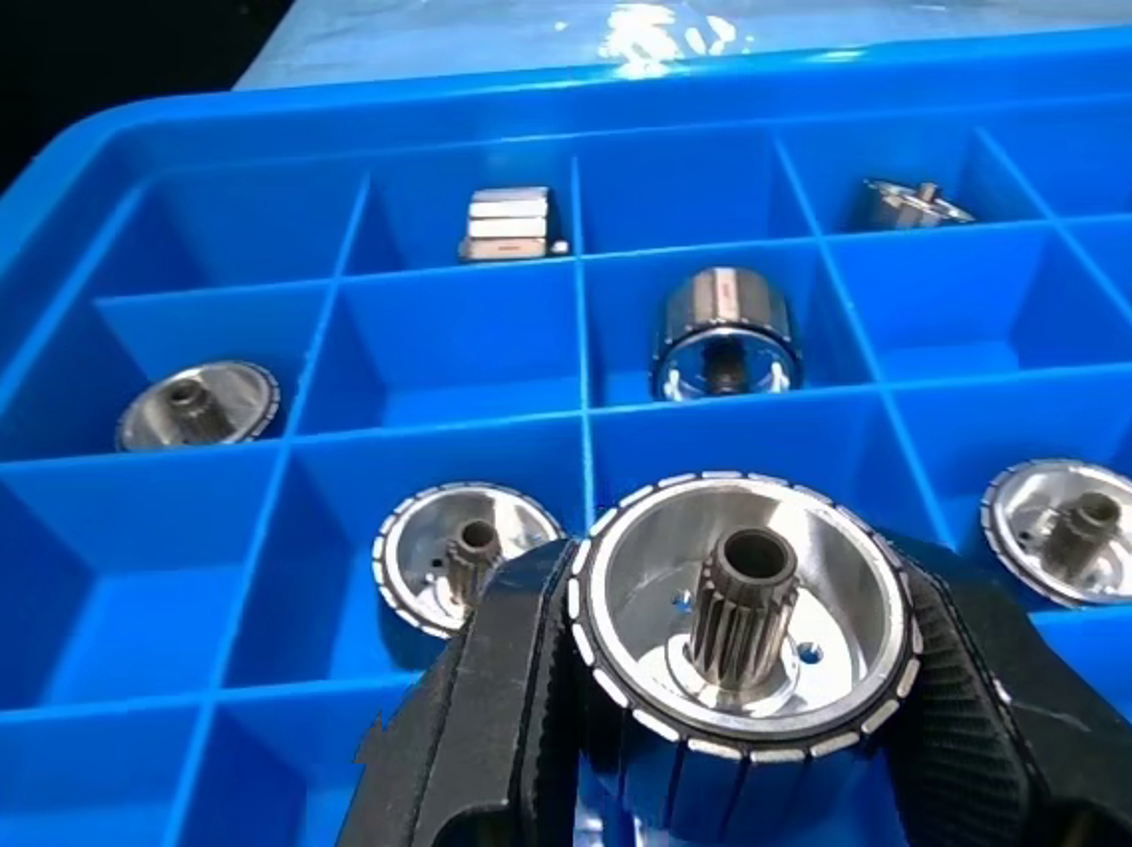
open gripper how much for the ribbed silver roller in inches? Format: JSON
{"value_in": 1.3}
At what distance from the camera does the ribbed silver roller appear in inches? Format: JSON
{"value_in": 2.9}
